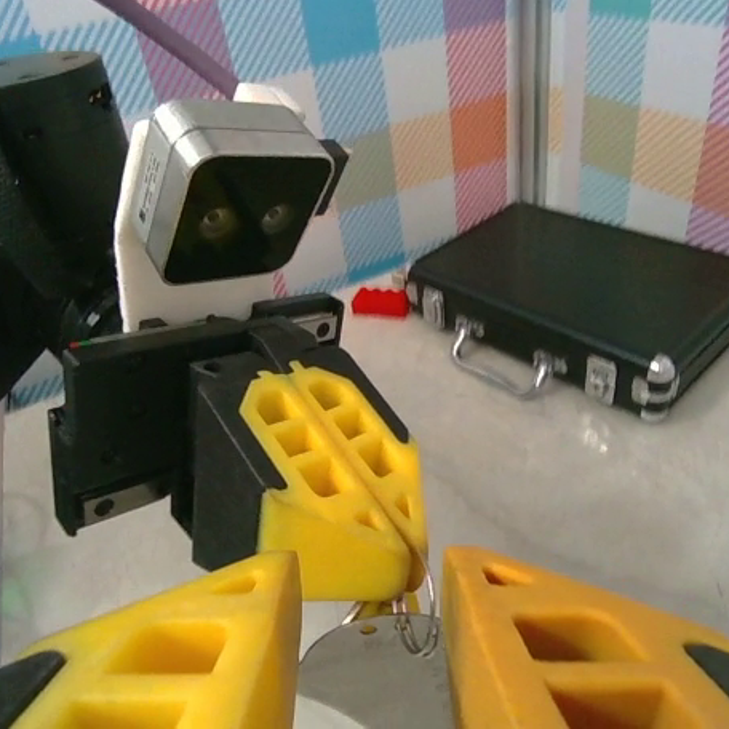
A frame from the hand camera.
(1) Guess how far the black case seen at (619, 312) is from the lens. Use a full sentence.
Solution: Seen from the camera, the black case seen at (619, 312) lies at a depth of 55.3 cm.
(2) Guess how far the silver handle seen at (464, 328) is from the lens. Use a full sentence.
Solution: Seen from the camera, the silver handle seen at (464, 328) lies at a depth of 63.7 cm.
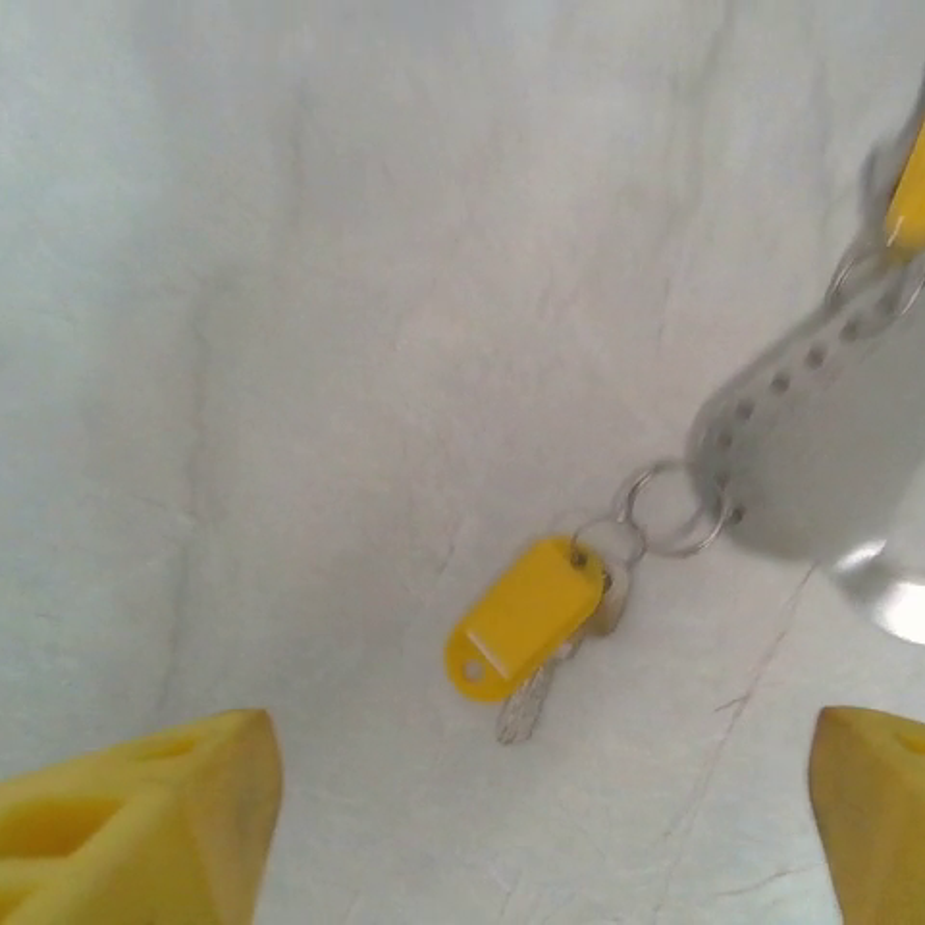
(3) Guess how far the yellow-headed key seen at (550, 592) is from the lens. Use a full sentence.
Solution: Seen from the camera, the yellow-headed key seen at (550, 592) lies at a depth of 18.5 cm.
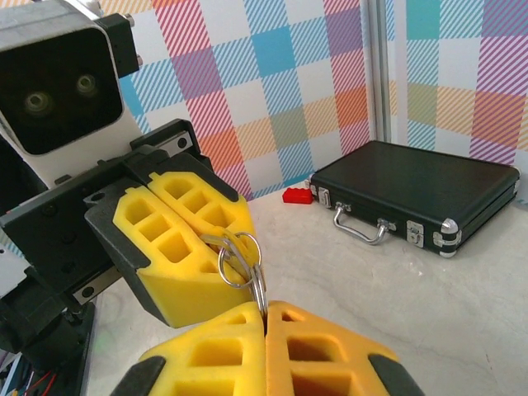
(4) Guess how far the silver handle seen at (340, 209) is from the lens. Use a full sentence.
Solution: Seen from the camera, the silver handle seen at (340, 209) lies at a depth of 60.0 cm.
